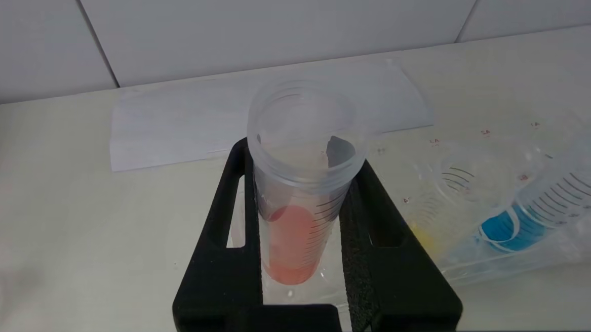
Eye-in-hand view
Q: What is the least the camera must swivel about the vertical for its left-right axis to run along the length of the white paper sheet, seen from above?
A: 13 deg
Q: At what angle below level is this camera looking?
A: 55 deg
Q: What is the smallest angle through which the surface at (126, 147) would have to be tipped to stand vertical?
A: 82 deg
